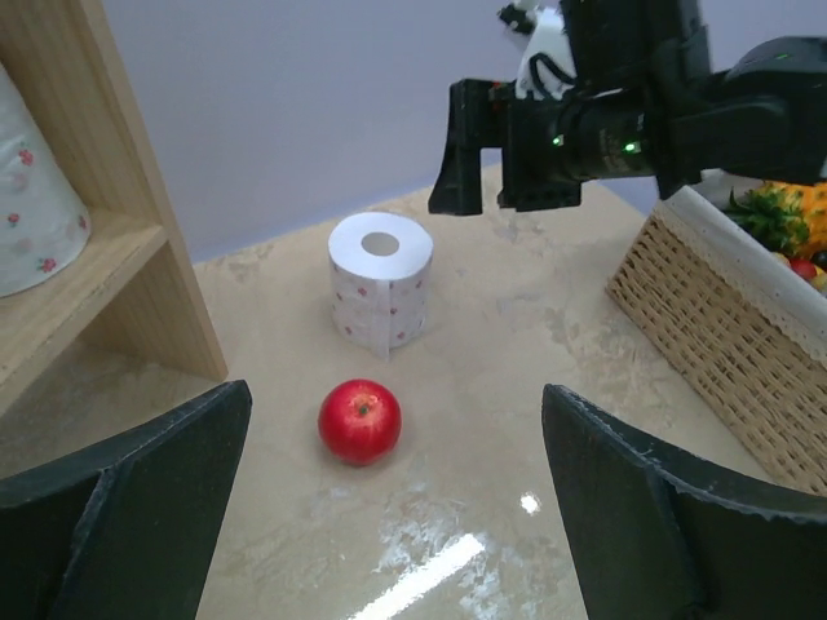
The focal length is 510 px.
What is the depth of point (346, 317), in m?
0.56
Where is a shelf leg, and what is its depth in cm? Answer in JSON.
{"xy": [157, 322], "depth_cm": 47.3}
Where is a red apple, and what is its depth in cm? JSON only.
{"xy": [359, 413], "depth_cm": 44.4}
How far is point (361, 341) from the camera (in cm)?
57.3
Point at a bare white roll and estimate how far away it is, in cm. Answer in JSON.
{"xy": [380, 251], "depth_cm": 53.1}
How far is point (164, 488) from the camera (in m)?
0.10
